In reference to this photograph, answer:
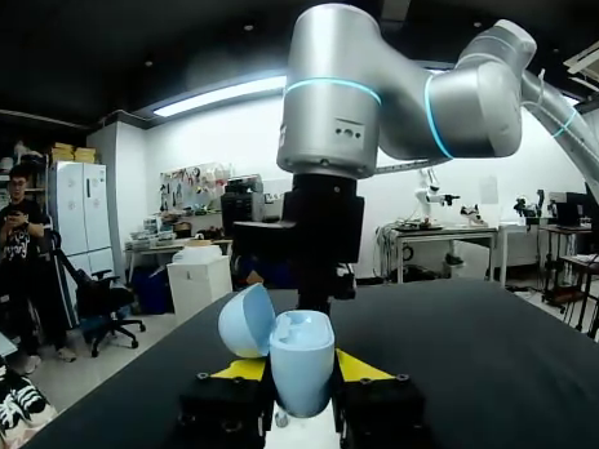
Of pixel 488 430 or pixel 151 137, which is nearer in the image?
pixel 488 430

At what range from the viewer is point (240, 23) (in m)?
2.52

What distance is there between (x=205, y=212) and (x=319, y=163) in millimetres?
3278

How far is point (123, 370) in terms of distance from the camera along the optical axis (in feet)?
0.96

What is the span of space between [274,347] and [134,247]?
11.479ft

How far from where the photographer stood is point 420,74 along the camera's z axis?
0.23 metres

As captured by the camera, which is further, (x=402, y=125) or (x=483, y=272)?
(x=483, y=272)

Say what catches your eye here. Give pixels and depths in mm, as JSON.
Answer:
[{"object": "light-blue earbud case", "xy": [300, 345], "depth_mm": 91}]

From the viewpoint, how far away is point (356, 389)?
7.5cm

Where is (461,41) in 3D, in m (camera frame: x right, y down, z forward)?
(1.911, -2.286, 2.315)

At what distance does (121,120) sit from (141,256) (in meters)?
1.93

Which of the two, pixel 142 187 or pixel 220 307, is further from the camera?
pixel 142 187

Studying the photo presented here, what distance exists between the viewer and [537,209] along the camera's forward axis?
198.0cm

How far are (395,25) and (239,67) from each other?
73.93 inches

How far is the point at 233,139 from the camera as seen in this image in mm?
3304

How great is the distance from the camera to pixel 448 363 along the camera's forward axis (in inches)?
10.52

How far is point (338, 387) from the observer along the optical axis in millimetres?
83

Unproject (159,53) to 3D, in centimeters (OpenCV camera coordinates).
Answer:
(-182.9, -229.4, 271.8)
